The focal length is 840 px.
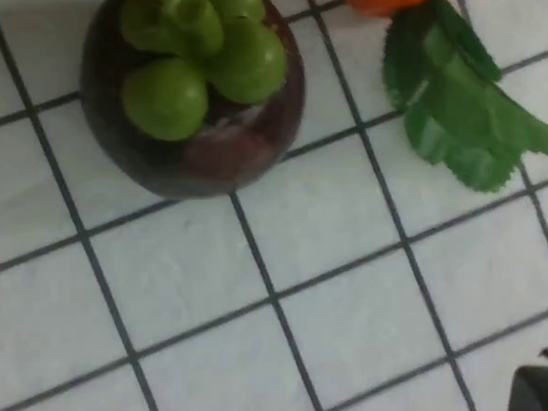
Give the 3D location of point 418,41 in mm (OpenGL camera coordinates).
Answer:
(42, 48, -248)

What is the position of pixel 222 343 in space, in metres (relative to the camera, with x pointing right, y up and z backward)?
(-0.016, -0.043, -0.259)

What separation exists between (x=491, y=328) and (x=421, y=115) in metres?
0.077

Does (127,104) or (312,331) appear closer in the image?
(127,104)

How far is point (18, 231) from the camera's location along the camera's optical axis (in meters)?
0.248

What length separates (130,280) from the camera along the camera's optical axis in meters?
0.254

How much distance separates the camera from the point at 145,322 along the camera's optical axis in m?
0.254

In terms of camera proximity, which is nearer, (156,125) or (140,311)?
(156,125)

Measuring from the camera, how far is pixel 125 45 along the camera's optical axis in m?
0.209

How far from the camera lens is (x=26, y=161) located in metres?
0.250

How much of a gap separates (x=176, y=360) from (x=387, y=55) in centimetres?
11.4

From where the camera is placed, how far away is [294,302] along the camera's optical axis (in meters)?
0.265

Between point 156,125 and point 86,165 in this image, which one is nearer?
point 156,125

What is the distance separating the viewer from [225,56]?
20.3 centimetres

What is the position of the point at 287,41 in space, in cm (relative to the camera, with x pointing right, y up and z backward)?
(0.4, 4.4, -22.7)

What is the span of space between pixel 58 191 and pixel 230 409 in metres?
0.085

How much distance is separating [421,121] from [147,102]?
0.307 feet

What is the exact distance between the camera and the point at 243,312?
262 millimetres

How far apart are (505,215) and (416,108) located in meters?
0.056

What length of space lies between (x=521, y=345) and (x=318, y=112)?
0.336ft

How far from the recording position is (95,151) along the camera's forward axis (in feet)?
0.835
